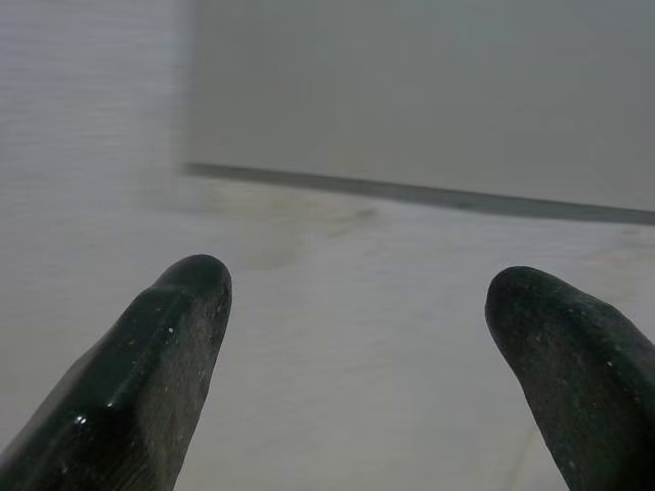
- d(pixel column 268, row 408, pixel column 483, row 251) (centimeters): 18
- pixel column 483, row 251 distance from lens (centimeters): 26
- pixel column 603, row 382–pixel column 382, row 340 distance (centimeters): 22
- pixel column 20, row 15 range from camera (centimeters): 17
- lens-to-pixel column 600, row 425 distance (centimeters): 6
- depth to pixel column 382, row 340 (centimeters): 28
